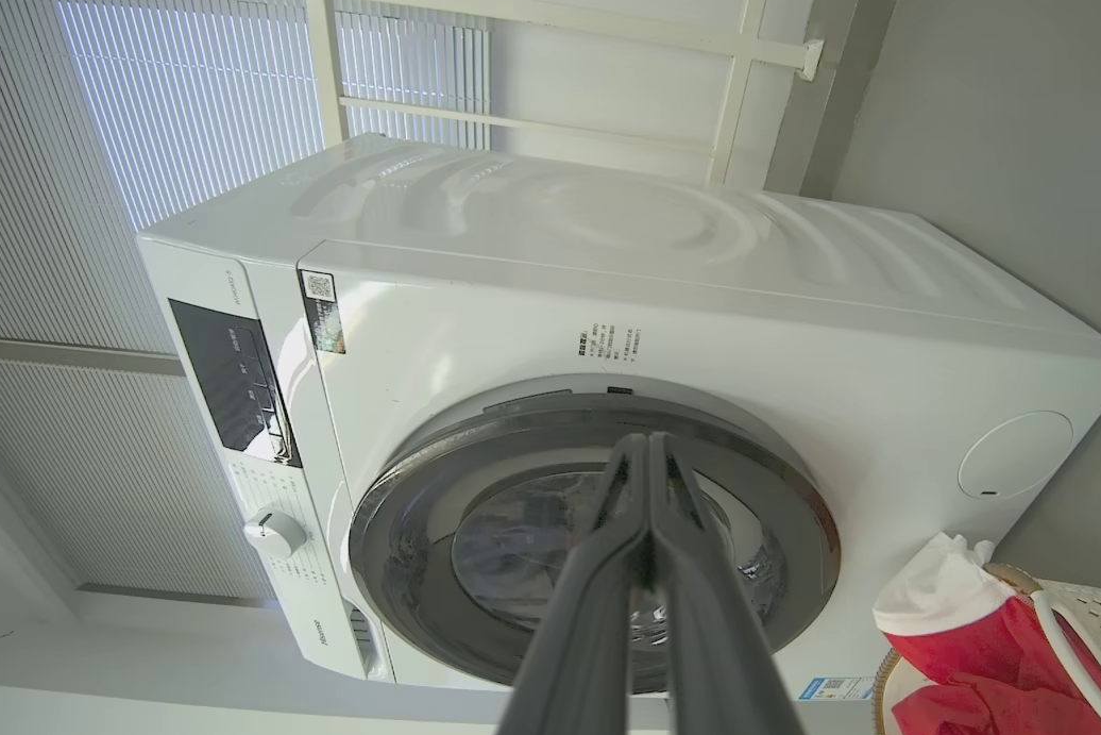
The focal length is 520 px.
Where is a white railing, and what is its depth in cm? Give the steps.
Position in the image: (739, 45)
Endpoints: (316, 82), (745, 82)
Span in pixels = 745 - 316 = 429 px
True span: about 74.2 cm
Distance = focal length * true span / span in pixels = 520 * 74.2 / 429 = 89.9 cm
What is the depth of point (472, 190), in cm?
53.3
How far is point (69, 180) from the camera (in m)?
0.978
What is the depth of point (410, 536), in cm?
45.2
